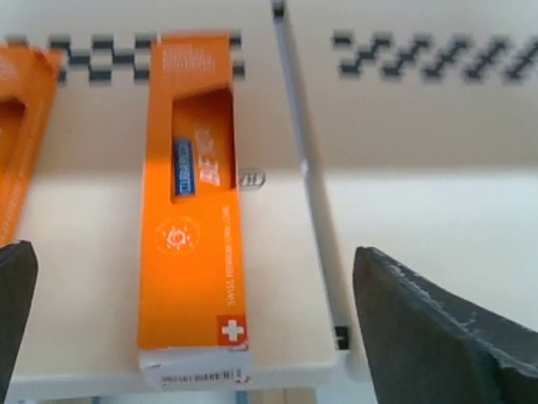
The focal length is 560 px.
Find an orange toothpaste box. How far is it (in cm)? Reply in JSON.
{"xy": [190, 206], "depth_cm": 20.8}
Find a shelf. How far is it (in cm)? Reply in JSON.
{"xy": [471, 192], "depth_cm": 26.3}
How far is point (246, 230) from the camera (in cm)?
24.3
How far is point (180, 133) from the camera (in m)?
0.24
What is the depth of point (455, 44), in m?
0.33
